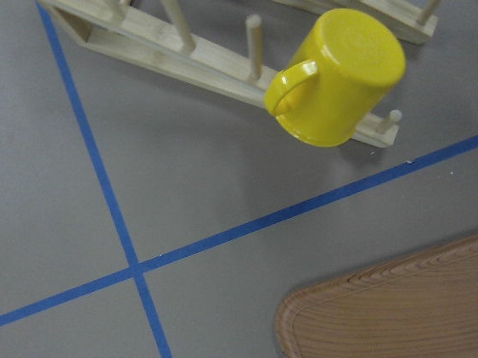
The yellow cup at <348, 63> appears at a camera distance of 24 centimeters.
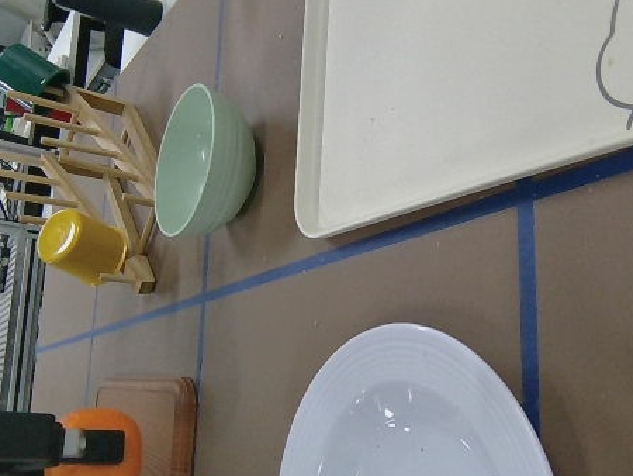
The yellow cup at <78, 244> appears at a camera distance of 72 centimeters.
